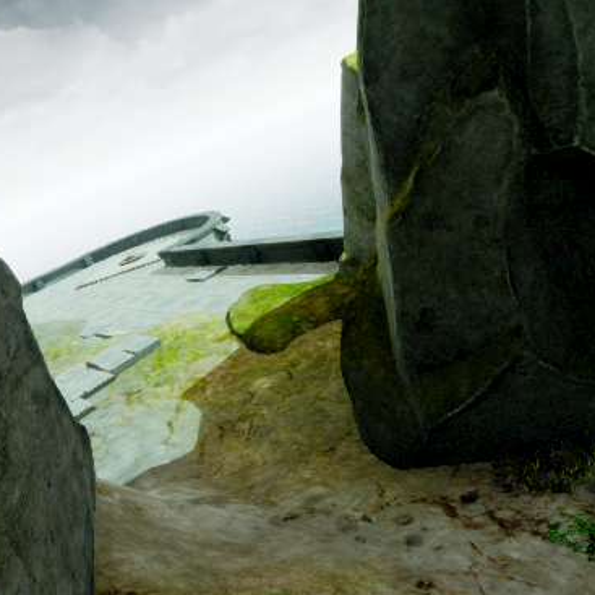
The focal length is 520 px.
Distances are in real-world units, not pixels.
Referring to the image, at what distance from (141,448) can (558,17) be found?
28.5 feet

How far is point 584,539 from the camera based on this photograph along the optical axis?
5.25 meters

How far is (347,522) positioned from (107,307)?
18647 millimetres

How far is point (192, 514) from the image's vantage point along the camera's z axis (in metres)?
5.75

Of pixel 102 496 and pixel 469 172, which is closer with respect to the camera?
pixel 102 496

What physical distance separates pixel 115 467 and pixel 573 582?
6.85 meters

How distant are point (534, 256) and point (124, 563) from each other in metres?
4.76

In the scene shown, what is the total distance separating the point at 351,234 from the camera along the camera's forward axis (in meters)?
13.5

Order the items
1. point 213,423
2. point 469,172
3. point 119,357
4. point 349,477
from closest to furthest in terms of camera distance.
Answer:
point 469,172 < point 349,477 < point 213,423 < point 119,357

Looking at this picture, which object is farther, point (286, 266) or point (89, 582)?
point (286, 266)

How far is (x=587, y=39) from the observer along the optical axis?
4691 millimetres

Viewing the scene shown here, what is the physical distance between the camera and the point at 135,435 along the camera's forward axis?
994 centimetres

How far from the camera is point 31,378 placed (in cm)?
273

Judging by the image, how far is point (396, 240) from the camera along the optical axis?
19.6 ft

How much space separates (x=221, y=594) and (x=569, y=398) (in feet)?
13.4

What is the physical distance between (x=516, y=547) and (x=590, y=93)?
13.2 feet

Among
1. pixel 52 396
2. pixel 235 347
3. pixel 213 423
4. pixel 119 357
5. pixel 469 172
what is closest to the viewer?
pixel 52 396

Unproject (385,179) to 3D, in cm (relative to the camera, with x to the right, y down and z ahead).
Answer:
(100, -146, 632)

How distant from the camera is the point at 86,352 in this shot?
15.4m

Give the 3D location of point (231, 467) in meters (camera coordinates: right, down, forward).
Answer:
(-1.06, 2.44, 8.06)

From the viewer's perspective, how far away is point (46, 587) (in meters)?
2.57

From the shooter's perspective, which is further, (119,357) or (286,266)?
(286,266)

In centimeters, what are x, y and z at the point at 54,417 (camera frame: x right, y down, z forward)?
(-145, 70, 300)
